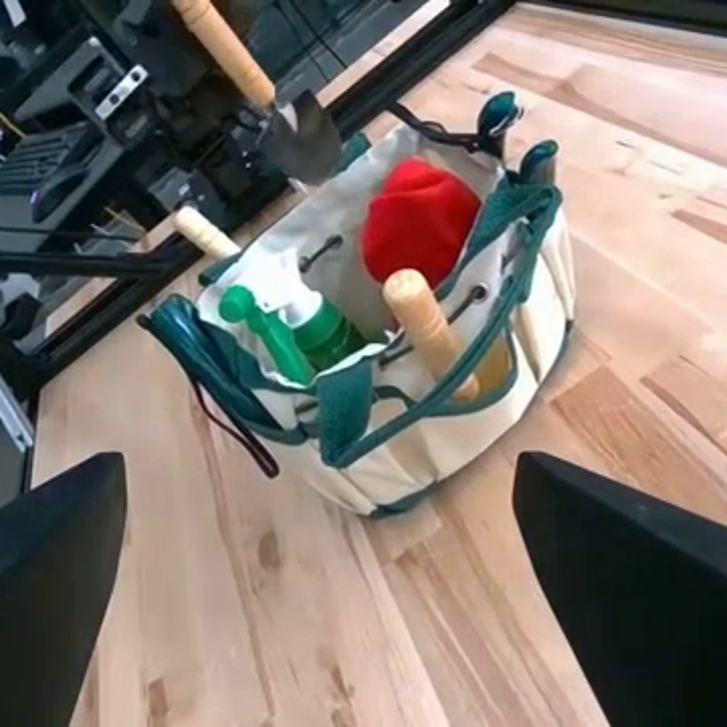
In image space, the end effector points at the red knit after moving up.
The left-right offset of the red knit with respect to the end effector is 2.3in right.
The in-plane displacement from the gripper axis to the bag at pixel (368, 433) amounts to 1.3in right and 3.1in down.
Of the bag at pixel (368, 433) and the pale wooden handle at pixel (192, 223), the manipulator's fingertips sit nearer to the bag.
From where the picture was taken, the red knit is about 11.8in away.
